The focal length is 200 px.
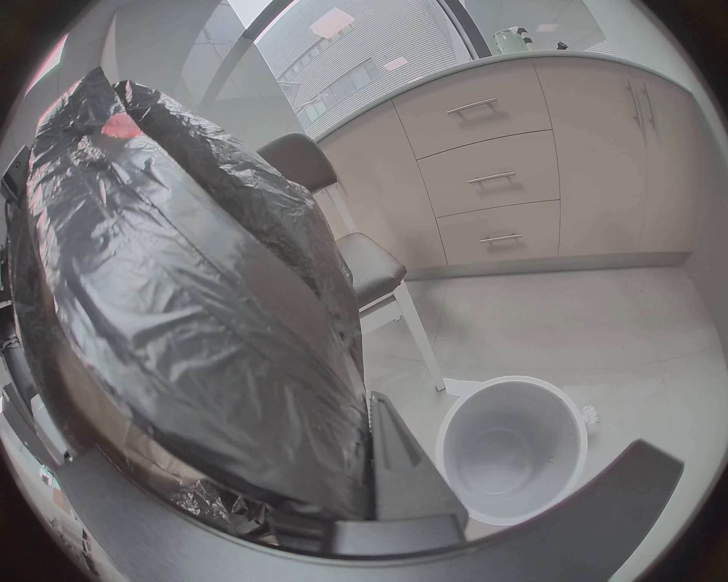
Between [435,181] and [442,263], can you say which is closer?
[435,181]

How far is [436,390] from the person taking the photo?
0.55 metres

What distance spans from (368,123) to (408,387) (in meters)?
0.90

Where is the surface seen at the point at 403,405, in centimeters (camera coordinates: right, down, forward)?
(12.1, 35.5, 55.6)

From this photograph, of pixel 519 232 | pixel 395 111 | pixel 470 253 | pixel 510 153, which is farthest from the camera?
pixel 470 253

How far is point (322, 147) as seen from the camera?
26.48 inches

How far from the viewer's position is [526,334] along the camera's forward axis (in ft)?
1.72

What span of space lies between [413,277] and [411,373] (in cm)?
53.0

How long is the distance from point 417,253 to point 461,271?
9.27 inches

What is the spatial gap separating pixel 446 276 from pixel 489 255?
0.856 ft

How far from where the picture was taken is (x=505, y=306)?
647mm

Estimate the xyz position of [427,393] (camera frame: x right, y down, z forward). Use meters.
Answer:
(0.194, 0.316, 0.554)

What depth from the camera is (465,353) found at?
0.59 meters

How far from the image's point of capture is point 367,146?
1.997 feet

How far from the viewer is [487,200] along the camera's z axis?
22.07 inches

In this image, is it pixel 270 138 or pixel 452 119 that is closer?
pixel 452 119

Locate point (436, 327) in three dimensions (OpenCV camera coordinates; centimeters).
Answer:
(28.0, 14.2, 73.4)

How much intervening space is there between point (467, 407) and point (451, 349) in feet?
1.21

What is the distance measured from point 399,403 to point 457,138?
0.85 m

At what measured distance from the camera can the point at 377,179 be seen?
685mm

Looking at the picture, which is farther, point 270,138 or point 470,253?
point 270,138

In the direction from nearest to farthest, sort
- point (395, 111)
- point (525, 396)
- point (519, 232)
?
point (525, 396) < point (395, 111) < point (519, 232)

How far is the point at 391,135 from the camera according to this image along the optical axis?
1.801ft
